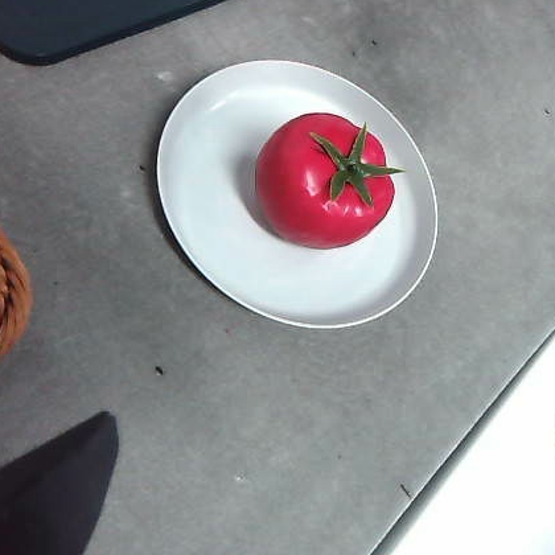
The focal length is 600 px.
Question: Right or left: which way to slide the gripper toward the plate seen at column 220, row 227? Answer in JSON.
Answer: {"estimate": "left"}

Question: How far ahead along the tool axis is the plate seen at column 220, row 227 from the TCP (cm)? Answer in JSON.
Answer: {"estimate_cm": 24.7}

